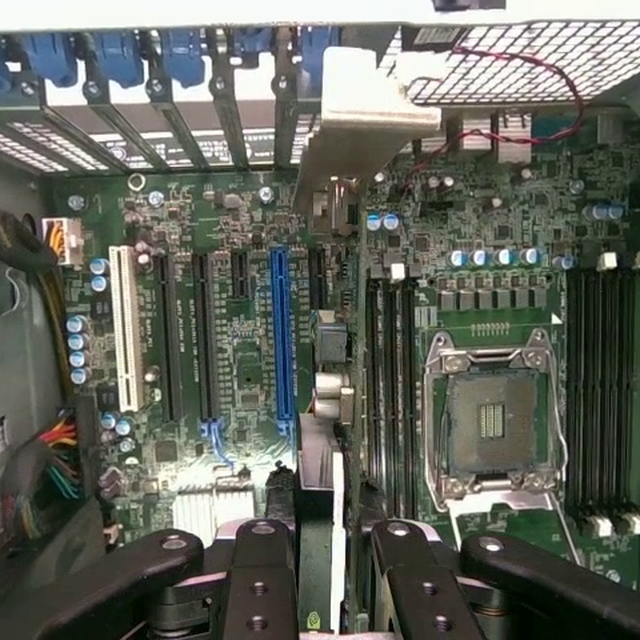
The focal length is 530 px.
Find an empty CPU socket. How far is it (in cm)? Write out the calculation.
Position in the image: (492, 427)
Edges: (484, 345), (495, 501)
Size in the image = √((495 - 484)² + (501 - 345)²) = 156 px
Actual size ≈ 8.7 cm
Depth = focal length · actual size / size in the image = 530 · 8.7 / 156 = 29.6 cm
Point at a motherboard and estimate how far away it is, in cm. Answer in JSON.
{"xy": [498, 214], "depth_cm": 28.6}
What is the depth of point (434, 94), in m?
0.23
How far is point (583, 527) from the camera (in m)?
0.29
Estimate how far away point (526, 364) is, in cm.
29.1
